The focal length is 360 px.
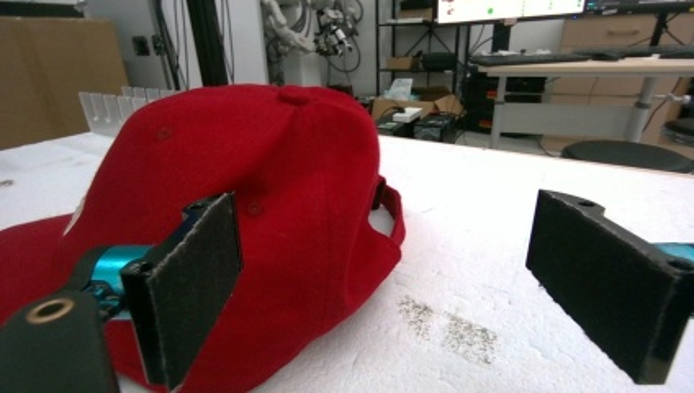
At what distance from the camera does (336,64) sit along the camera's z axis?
3.56 metres

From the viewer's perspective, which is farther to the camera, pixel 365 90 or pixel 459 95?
pixel 365 90

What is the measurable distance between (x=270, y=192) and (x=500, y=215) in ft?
0.63

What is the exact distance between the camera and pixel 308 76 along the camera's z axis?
3.38m

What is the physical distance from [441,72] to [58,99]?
261.0 cm

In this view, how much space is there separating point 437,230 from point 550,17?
1668 millimetres

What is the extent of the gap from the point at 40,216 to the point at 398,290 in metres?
0.31

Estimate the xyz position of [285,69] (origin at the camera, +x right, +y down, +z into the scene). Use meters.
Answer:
(-0.578, -1.198, 3.368)

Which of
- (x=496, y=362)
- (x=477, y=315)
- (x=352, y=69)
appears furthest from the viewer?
(x=352, y=69)

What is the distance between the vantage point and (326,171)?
0.552 ft

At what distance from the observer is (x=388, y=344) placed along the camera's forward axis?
6.58 inches

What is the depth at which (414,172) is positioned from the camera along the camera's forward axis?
0.36 metres

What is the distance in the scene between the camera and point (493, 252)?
23.0 cm

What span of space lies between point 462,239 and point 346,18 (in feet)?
10.97

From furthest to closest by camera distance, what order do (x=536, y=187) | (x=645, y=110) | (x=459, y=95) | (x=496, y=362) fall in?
1. (x=459, y=95)
2. (x=645, y=110)
3. (x=536, y=187)
4. (x=496, y=362)

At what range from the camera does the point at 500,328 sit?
0.17 m

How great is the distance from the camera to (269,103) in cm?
17.4

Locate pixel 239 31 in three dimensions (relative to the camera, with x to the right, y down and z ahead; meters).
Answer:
(-0.653, -1.003, 2.166)

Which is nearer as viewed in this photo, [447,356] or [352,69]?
[447,356]

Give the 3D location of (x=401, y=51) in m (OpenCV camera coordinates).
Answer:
(0.518, -1.355, 3.333)

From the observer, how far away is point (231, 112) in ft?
0.54

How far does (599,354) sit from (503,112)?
1.86 metres

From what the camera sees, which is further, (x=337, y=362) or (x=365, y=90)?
(x=365, y=90)
